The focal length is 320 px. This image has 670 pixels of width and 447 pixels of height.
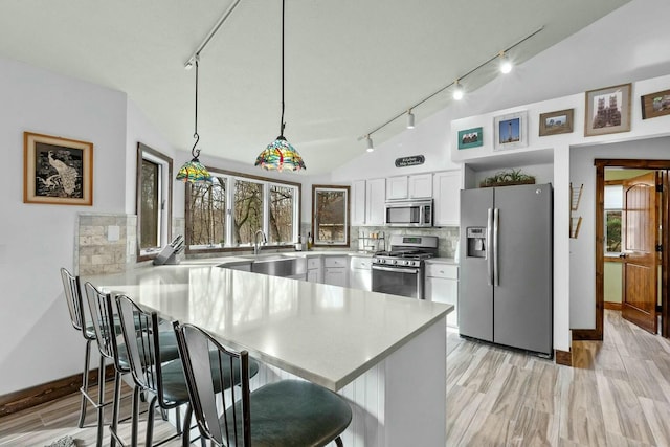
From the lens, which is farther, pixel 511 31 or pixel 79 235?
pixel 511 31

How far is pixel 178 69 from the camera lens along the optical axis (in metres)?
2.54

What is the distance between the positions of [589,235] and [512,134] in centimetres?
151

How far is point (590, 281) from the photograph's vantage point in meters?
3.66

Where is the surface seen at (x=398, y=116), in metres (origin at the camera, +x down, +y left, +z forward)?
(-1.47, -0.87, 4.40)

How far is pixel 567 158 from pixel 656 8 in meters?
1.57

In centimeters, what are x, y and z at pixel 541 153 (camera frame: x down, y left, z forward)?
(-74, -219, 339)

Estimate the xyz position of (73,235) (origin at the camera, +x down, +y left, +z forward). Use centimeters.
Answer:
(9, 204, 250)

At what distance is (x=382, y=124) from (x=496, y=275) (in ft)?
8.11

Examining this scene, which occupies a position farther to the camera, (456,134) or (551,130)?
(456,134)

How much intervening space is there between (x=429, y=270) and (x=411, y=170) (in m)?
1.54

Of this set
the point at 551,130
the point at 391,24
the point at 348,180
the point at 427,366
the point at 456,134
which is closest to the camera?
the point at 427,366

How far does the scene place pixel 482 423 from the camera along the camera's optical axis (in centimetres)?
211

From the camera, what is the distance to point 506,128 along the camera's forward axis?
3.47 m

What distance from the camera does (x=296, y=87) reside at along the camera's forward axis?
126 inches

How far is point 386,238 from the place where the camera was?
5.25 metres

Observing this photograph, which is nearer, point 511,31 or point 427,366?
point 427,366

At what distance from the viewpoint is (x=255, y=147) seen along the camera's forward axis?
13.7ft

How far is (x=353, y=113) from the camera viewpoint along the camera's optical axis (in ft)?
13.2

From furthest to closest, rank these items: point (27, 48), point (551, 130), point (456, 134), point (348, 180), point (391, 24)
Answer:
point (348, 180) → point (456, 134) → point (551, 130) → point (391, 24) → point (27, 48)

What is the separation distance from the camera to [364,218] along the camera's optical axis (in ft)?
17.3

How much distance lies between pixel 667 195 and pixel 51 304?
6.19 meters

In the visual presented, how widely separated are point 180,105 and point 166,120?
0.32m
